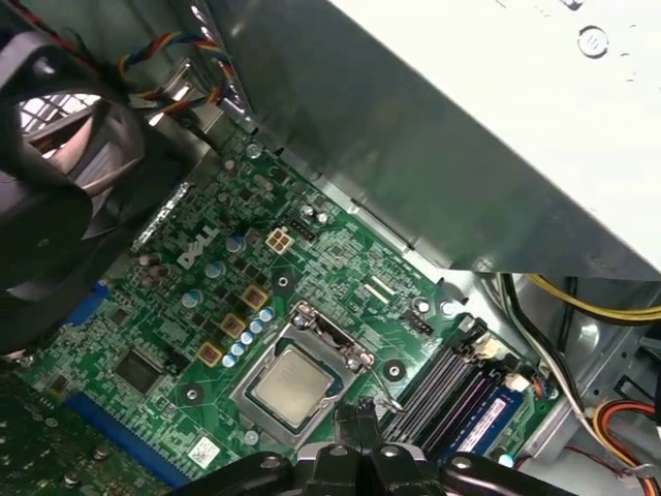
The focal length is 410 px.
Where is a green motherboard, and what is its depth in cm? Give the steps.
Location: (251, 243)
Edges: (155, 449), (354, 219)
Size in pixels = √((354 − 155)² + (449 − 219)²) = 304 px
Actual size ≈ 16.0 cm
Distance from the camera = focal length × actual size ÷ size in pixels = 410 × 16.0 ÷ 304 = 21.6 cm
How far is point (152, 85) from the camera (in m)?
0.166
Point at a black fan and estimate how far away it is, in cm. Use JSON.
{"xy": [74, 207], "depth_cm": 11.8}
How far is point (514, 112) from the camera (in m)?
0.078
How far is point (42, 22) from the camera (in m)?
0.109
